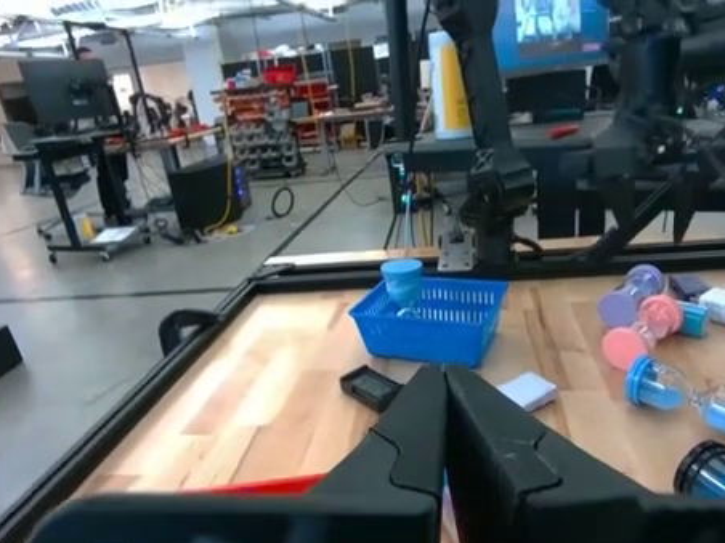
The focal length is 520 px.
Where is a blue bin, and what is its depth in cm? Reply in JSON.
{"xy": [446, 333], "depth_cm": 53.4}
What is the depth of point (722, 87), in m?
0.47
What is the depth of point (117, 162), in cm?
427.3
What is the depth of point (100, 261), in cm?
403.4
